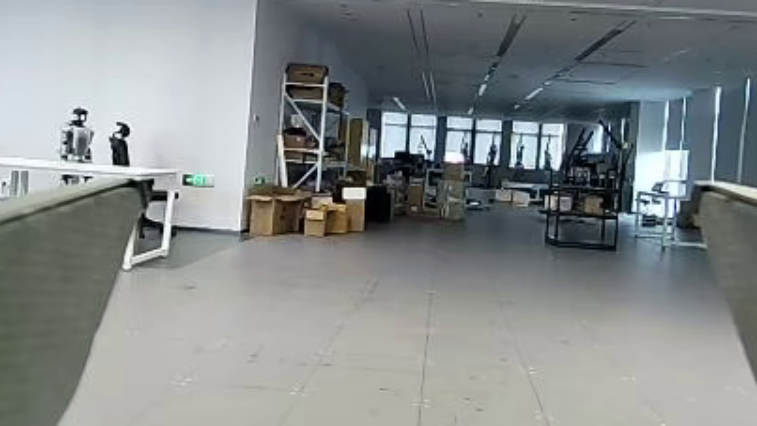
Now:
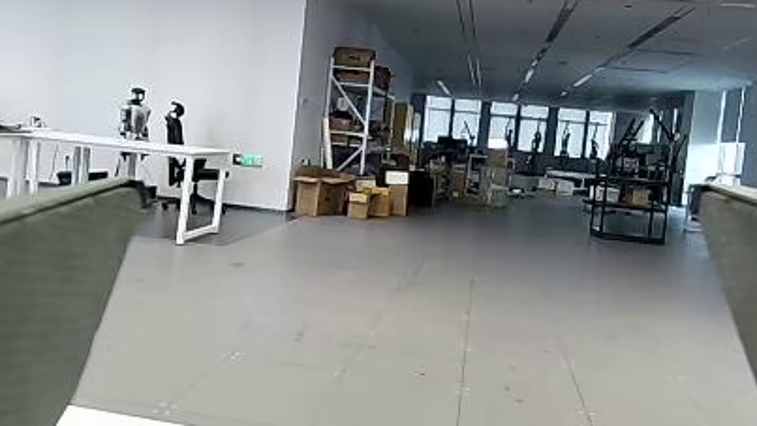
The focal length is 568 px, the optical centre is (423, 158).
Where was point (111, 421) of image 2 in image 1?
out of view
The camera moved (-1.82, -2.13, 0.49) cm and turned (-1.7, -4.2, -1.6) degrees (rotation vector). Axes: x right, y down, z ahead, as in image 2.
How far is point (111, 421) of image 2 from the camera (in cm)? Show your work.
Same point in image 1: out of view, so can't triangulate
Depth ≈ 47.2 cm
